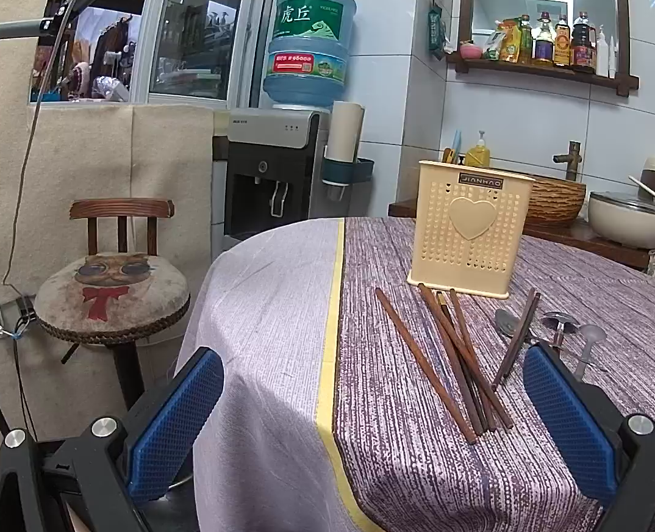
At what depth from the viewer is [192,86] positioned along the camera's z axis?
103.0 cm

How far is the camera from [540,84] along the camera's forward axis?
1127 millimetres

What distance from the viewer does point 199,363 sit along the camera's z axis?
0.102m

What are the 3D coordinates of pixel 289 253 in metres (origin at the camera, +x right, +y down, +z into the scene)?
(-0.055, -0.018, 0.547)

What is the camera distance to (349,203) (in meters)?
1.225

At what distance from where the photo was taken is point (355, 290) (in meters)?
0.435

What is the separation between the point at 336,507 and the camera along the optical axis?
212mm

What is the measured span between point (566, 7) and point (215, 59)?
1.338 meters

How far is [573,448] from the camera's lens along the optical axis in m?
0.070

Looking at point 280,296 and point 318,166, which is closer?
point 280,296

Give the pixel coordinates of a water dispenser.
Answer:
(274, 172)

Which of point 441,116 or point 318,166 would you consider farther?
point 441,116

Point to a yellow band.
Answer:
(332, 319)

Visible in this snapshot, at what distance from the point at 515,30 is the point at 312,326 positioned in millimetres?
1353

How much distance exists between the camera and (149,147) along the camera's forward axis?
90.8cm

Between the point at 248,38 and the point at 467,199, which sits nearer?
the point at 467,199

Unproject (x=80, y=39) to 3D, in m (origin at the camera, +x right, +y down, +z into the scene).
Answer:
(-0.745, -0.622, 0.759)

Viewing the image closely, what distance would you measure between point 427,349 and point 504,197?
0.680ft

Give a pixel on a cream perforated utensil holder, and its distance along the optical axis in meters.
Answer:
(466, 229), 0.419 meters

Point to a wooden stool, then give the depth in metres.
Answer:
[112, 283], 0.620 metres

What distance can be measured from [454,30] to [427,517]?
1583 mm
